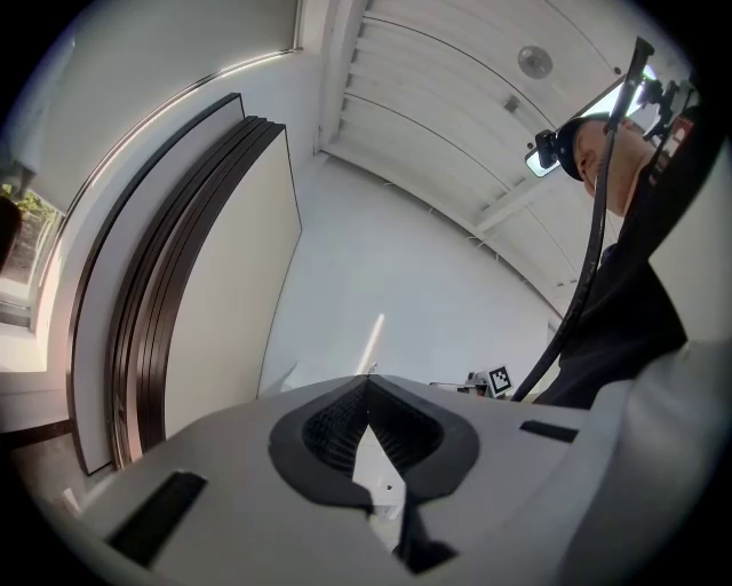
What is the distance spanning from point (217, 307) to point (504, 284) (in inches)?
118.39

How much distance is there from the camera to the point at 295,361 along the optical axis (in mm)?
1228

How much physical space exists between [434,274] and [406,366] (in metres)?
0.98

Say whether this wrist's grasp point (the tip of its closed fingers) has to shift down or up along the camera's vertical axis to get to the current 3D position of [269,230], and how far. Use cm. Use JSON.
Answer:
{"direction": "up", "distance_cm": 39.6}

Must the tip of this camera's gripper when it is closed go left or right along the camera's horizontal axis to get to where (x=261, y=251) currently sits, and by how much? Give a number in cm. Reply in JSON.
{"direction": "left", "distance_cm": 57.4}

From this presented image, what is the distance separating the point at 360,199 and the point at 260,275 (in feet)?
4.45

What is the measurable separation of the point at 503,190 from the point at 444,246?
92.2 centimetres

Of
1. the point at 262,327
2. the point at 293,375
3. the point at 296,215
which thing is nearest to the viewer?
the point at 293,375

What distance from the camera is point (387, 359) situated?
1.42 m

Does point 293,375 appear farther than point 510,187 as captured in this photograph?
No

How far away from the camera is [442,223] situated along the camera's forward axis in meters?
1.98

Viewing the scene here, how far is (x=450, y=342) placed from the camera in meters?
1.62

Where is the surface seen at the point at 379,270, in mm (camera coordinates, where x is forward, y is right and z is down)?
(1594, 113, -205)

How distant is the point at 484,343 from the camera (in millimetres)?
1749

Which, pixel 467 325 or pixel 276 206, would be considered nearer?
pixel 276 206

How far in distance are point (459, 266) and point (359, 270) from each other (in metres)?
1.22

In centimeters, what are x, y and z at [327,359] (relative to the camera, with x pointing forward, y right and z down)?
(129.5, -31.1, 53.5)

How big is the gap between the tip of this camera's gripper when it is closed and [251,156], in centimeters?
85.3

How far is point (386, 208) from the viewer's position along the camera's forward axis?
5.878 feet

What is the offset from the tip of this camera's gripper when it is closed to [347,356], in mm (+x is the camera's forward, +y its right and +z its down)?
(1232, -169, 466)

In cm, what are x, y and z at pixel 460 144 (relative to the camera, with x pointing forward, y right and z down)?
(120.7, 88.0, -139.7)

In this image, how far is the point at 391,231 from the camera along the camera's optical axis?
173.9 centimetres

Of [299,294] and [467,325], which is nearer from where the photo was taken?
[299,294]

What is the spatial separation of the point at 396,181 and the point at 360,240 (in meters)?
0.85

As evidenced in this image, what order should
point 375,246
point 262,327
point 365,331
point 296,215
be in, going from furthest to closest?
point 375,246
point 365,331
point 296,215
point 262,327

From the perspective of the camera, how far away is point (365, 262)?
157.6cm

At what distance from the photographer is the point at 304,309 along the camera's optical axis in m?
1.34
